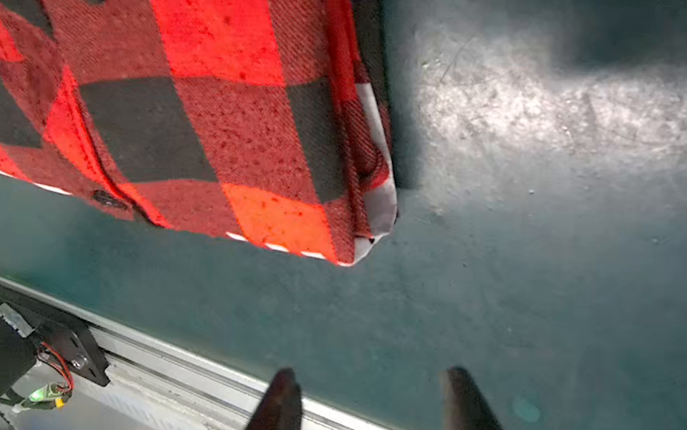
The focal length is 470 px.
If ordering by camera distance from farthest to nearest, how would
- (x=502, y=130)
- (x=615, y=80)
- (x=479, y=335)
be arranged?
(x=479, y=335)
(x=502, y=130)
(x=615, y=80)

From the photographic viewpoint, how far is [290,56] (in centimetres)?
11.6

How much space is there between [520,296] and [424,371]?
0.070m

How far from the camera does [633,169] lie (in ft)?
0.422

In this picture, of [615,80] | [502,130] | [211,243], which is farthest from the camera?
[211,243]

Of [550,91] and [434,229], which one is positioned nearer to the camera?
[550,91]

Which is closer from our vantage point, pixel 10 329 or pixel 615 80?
pixel 615 80

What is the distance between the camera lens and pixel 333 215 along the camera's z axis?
0.468ft

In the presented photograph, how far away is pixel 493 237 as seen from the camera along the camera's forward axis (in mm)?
165

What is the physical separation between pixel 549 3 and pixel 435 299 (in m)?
0.116

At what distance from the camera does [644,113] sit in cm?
11.8

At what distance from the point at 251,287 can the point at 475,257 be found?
0.414ft

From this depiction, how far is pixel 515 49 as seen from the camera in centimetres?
12.3

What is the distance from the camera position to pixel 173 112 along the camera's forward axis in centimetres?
14.5

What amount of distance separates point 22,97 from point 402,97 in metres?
0.148

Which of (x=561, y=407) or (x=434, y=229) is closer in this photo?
(x=434, y=229)

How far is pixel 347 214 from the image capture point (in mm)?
144

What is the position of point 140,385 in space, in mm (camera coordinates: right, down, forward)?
(-161, 122, 411)

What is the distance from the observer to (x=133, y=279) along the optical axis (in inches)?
12.46

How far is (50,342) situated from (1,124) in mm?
281

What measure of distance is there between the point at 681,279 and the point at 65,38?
0.649 feet

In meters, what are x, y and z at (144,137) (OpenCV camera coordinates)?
(-0.066, -0.025, 0.158)

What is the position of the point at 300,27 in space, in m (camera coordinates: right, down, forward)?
(-0.010, -0.043, 0.110)
